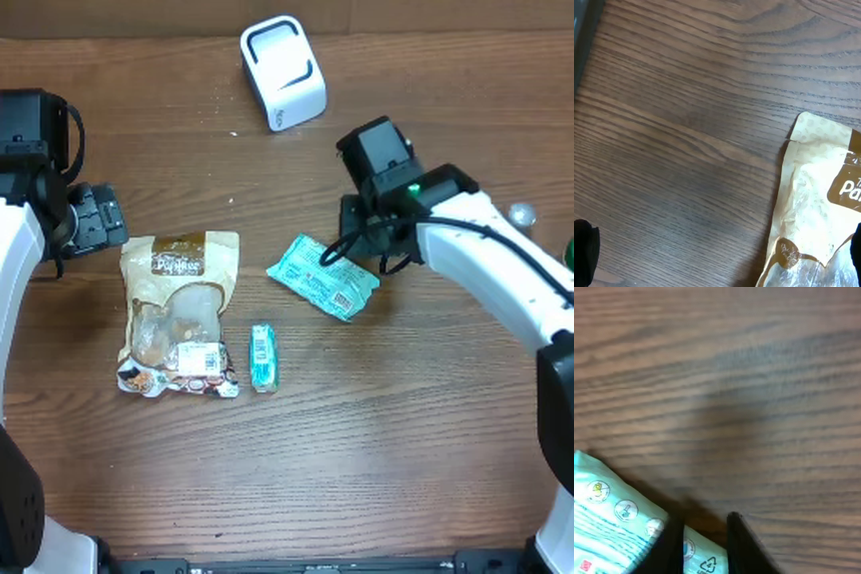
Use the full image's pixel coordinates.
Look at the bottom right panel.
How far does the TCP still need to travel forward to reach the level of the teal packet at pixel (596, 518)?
Looks like 37 mm.
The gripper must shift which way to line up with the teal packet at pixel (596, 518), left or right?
For the teal packet at pixel (596, 518), it's left.
